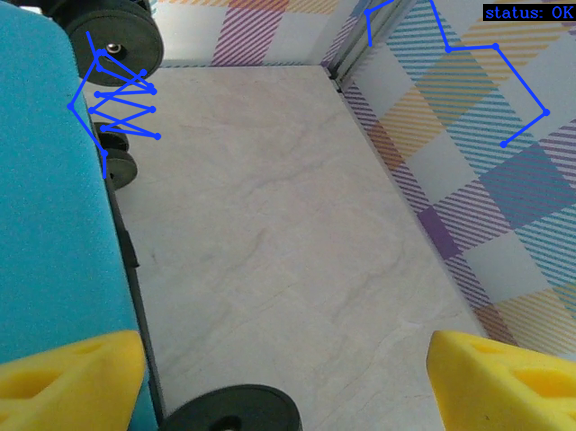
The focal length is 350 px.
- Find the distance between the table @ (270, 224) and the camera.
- roughly 410 millimeters
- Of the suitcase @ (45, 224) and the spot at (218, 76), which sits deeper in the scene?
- the spot at (218, 76)
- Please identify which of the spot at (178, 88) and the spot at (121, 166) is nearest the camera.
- the spot at (121, 166)
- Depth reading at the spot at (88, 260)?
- roughly 104 millimeters
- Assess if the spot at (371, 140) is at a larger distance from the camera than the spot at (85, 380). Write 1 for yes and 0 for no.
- 1
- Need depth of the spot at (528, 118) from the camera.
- roughly 440 millimeters
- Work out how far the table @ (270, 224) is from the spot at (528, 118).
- roughly 352 millimeters
